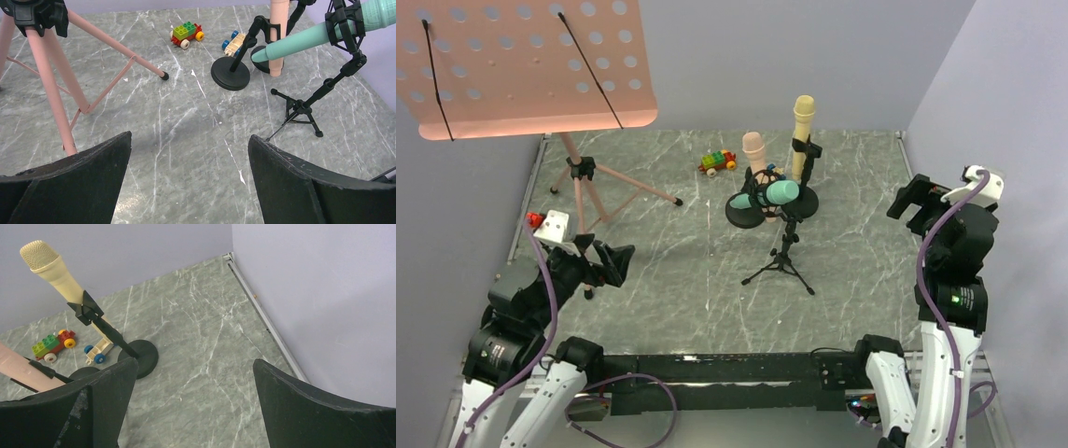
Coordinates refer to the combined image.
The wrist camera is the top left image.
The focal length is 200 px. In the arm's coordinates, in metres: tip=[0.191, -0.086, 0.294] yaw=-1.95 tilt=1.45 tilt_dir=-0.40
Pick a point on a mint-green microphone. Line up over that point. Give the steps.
Mint-green microphone: pixel (308, 40)
Where the gripper would land: (163, 199)
Error right in the picture ≈ 0.189 m
Error up in the picture ≈ 0.203 m
Picture right, in the arm's axes = (cos(yaw), sin(yaw)) = (cos(-1.95), sin(-1.95)) = (-0.370, -0.929)
Picture up, in the arm's axes = (-sin(yaw), cos(yaw)) = (0.929, -0.370)
Move = error right × picture right + error up × picture up = 0.189 × (-0.370, -0.929) + 0.203 × (0.929, -0.370) = (0.119, -0.251) m
Target = tip + move = (0.191, -0.086) + (0.119, -0.251) = (0.310, -0.337) m
Length of the move = √(0.119² + (-0.251)²) = 0.278 m
Lined up before moving (within 0.02 m)? 0.278 ≥ 0.02, so no
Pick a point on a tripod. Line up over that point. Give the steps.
Tripod: pixel (303, 110)
Where the gripper would land: (163, 199)
Error right in the picture ≈ 0.293 m
Error up in the picture ≈ 0.189 m
Picture right, in the arm's axes = (cos(yaw), sin(yaw)) = (cos(-1.95), sin(-1.95)) = (-0.370, -0.929)
Picture up, in the arm's axes = (-sin(yaw), cos(yaw)) = (0.929, -0.370)
Move = error right × picture right + error up × picture up = 0.293 × (-0.370, -0.929) + 0.189 × (0.929, -0.370) = (0.067, -0.342) m
Target = tip + move = (0.191, -0.086) + (0.067, -0.342) = (0.258, -0.428) m
Length of the move = √(0.067² + (-0.342)²) = 0.349 m
Lined up before moving (within 0.02 m)? 0.349 ≥ 0.02, so no
